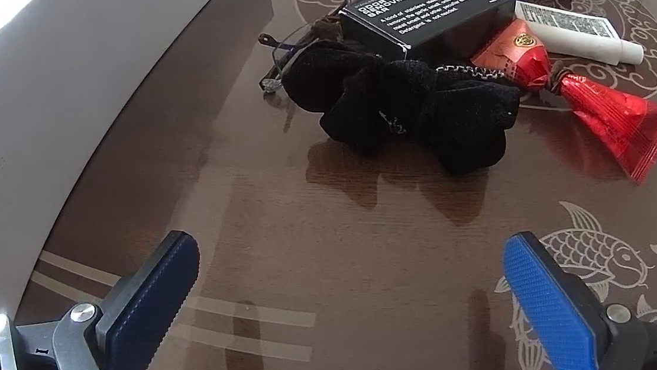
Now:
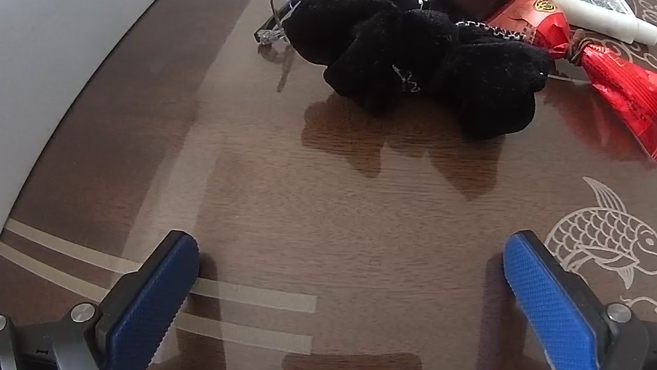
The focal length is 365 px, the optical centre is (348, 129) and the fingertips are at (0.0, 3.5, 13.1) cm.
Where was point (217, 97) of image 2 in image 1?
[229, 142]
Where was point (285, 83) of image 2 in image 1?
[290, 125]
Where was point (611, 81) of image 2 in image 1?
[588, 109]
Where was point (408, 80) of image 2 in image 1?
[394, 124]
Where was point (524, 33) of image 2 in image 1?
[504, 69]
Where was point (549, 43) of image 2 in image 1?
[528, 76]
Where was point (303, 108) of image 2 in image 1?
[306, 149]
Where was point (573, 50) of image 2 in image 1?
[552, 81]
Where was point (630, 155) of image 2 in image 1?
[610, 175]
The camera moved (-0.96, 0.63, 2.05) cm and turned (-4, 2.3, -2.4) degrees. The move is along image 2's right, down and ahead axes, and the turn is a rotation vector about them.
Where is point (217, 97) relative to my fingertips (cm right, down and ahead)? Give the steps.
Same point in image 1: (229, 142)
Lens distortion: too large to triangulate
Depth ≈ 16.1 cm
Right of the camera ≈ -6.0 cm
Down from the camera ≈ -1.5 cm
Offset = (right, down, depth) − fingertips = (-6.0, -1.5, 16.1) − (0.0, 3.5, 13.1) = (-6.0, -5.0, 3.0) cm
Between the fingers? no
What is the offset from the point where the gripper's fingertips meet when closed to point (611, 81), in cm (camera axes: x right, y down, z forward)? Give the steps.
Same point in image 1: (588, 109)
Lens distortion: too large to triangulate
Depth ≈ 14.3 cm
Right of the camera ≈ 12.8 cm
Down from the camera ≈ -2.3 cm
Offset = (right, down, depth) − fingertips = (12.8, -2.3, 14.3) − (0.0, 3.5, 13.1) = (12.8, -5.8, 1.2) cm
Between the fingers? no
